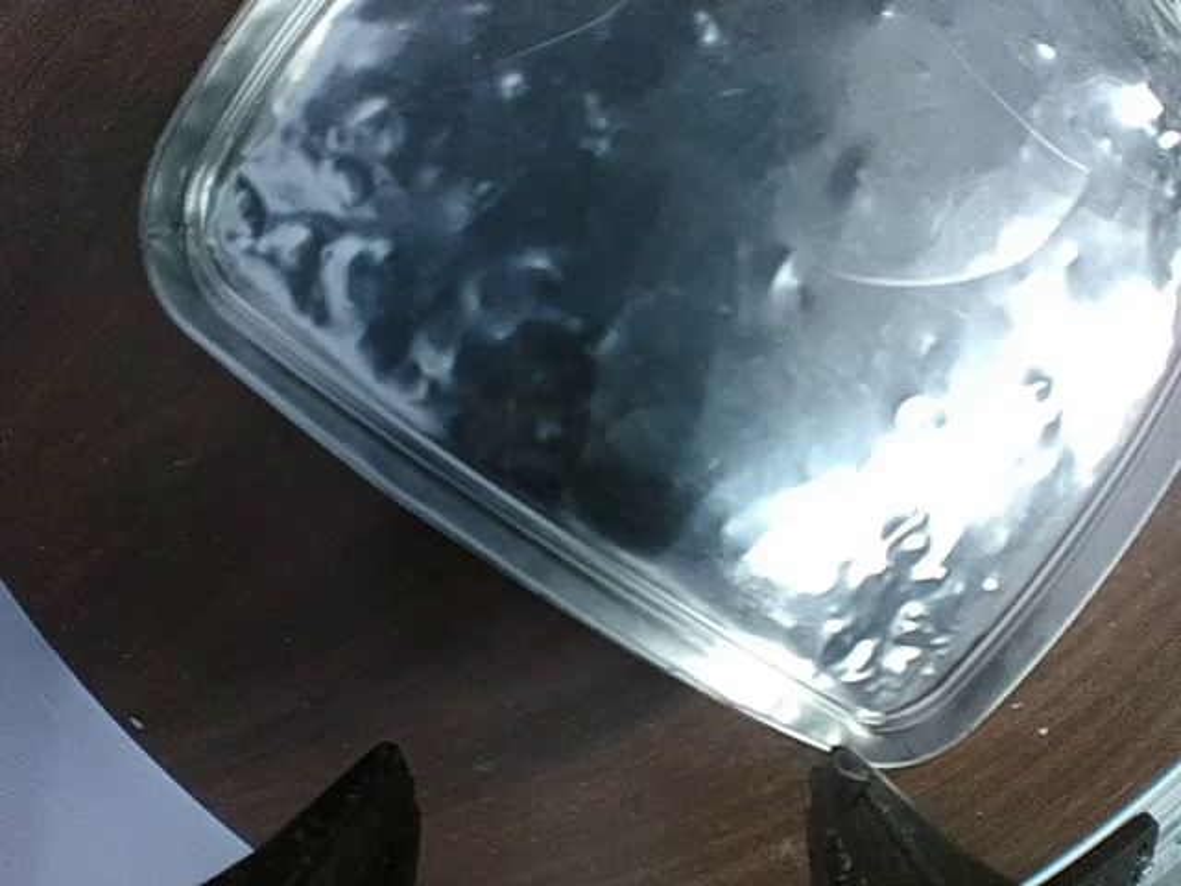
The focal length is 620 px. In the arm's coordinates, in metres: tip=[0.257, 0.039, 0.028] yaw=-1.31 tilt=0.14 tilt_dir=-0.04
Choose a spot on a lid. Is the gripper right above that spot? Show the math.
Lid: at (751, 318)
Going straight down, the gripper lands at: (609, 695)
Gap right in the image ~ 0.022 m
Gap up in the image ~ 0.072 m
Image right, in the arm's axes = (cos(yaw), sin(yaw)) = (cos(-1.31), sin(-1.31)) = (0.258, -0.966)
Image up, in the arm's axes = (-sin(yaw), cos(yaw)) = (0.966, 0.258)
Move = gap right * image right + gap up * image up = 0.022 * (0.258, -0.966) + 0.072 * (0.966, 0.258) = (0.075, -0.003) m
Target = tip + move = (0.257, 0.039) + (0.075, -0.003) = (0.332, 0.036) m
Distance to move = sqrt(0.075**2 + (-0.003)**2) = 0.075 m
Lined up (within 0.02 m)? 0.075 >= 0.02, so no
